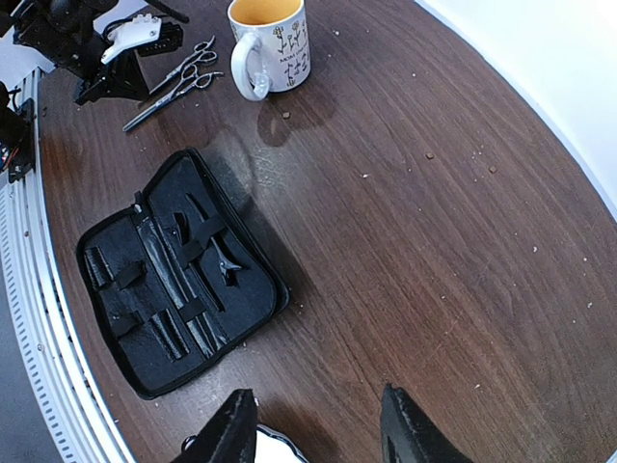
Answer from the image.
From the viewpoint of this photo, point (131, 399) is 307 mm away.
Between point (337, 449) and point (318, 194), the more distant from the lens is point (318, 194).
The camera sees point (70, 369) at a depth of 317 mm.
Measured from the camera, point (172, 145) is 397 mm away.
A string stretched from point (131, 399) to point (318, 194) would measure 329 mm.
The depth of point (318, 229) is 352 mm.
